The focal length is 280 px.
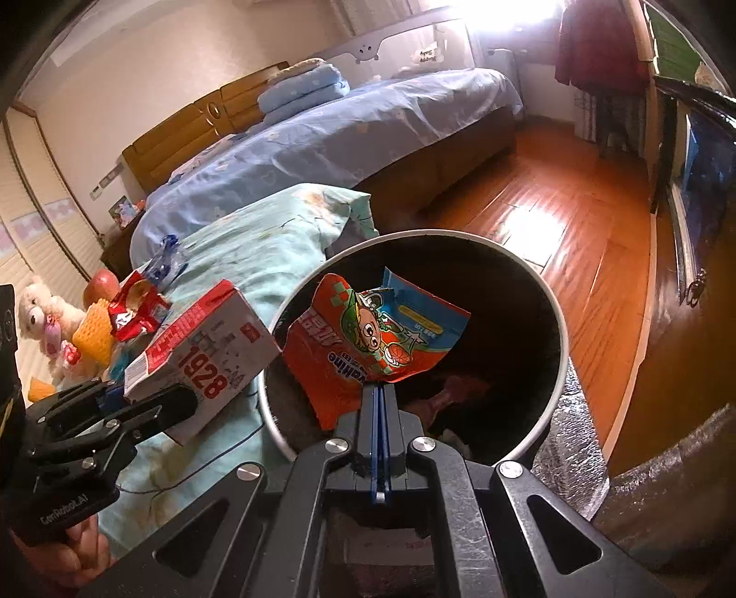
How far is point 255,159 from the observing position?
552 millimetres

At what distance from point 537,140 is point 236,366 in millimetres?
1987

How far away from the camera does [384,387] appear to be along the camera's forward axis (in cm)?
11.4

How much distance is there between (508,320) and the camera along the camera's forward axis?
0.695ft

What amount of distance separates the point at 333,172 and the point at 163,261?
519mm

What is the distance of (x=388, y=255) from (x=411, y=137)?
0.75 meters

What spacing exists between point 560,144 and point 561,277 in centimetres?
127.0

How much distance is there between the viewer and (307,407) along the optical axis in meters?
0.19

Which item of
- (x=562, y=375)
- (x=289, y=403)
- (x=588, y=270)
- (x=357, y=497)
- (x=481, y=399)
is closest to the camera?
(x=357, y=497)

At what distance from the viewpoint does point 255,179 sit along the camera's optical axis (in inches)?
21.69

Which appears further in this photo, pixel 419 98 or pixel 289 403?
pixel 419 98

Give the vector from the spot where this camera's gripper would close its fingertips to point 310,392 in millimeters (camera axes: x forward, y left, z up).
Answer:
(4, 32, 0)

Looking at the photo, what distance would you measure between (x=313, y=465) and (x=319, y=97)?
71.84 inches

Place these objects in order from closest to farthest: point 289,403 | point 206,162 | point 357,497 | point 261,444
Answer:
1. point 357,497
2. point 261,444
3. point 289,403
4. point 206,162

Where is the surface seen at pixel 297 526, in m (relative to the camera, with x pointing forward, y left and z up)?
(0.047, 0.016, -0.045)

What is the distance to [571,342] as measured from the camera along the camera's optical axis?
57.0cm

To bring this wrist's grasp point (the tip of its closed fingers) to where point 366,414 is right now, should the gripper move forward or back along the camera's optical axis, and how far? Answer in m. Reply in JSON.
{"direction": "back", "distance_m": 0.034}

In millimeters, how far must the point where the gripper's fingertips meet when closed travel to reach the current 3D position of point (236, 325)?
76

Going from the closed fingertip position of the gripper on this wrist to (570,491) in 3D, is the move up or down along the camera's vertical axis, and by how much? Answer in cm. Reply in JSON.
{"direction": "down", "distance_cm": 18.7}

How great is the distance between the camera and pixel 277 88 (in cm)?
120.6

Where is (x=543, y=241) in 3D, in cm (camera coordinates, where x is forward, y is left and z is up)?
(80.3, -56.6, 24.8)

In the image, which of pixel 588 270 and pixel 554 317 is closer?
pixel 554 317

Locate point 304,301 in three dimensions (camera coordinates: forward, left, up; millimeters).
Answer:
(224, 56, 11)

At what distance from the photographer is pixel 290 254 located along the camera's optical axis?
249 millimetres

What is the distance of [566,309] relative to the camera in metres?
0.63

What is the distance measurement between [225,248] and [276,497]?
300mm

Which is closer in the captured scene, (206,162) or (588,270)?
(588,270)
